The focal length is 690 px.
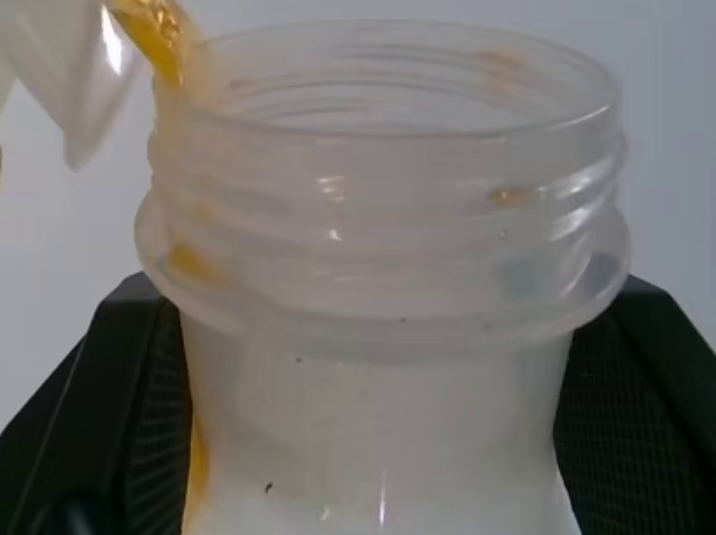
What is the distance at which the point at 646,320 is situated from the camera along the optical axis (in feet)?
0.258

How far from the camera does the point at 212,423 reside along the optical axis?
3.26 inches

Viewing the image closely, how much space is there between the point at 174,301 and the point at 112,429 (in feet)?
0.057

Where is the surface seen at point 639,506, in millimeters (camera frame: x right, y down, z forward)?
(28, 24, 74)

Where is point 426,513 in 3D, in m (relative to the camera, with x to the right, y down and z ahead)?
(0.008, 0.031, 0.092)

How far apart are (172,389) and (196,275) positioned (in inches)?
0.52

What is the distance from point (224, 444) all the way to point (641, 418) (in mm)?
46

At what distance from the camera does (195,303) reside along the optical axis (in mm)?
75

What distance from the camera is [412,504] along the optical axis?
0.296 feet

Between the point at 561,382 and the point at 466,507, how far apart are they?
0.021 m

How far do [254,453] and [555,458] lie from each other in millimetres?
40

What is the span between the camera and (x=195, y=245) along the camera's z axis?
78mm

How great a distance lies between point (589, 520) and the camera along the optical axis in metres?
0.083

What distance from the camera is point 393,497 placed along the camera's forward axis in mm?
89

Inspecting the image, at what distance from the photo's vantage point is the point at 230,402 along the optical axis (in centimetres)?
8.0

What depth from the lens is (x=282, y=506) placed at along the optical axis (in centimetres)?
8.9

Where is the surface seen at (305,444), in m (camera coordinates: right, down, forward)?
(-0.006, 0.020, 0.082)
